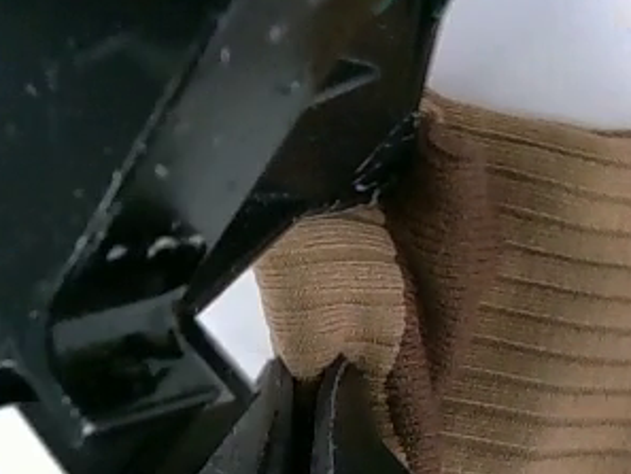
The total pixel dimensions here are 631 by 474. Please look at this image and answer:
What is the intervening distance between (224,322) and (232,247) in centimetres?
6.0

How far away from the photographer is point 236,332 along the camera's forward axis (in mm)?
163

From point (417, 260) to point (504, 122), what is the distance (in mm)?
30

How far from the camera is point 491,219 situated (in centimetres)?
14.8

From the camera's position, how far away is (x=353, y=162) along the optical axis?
0.126 metres

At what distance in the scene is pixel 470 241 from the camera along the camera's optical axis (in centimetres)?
14.6

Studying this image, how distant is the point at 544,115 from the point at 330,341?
2.34 inches

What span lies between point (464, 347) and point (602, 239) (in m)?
0.032

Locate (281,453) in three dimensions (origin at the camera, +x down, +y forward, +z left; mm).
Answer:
(27, 102, 4)

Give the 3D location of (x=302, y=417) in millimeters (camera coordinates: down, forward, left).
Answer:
(26, 119, 2)

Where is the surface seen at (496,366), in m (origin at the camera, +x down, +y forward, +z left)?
(0.024, 0.151, -0.033)

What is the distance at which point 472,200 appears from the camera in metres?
0.145

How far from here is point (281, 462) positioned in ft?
0.330

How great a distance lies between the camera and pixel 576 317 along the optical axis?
0.151 metres

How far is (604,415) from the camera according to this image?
0.507 ft

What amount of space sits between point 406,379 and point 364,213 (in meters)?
0.029

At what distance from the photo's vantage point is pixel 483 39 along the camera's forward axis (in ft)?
0.505

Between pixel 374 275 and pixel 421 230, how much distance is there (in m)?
0.013
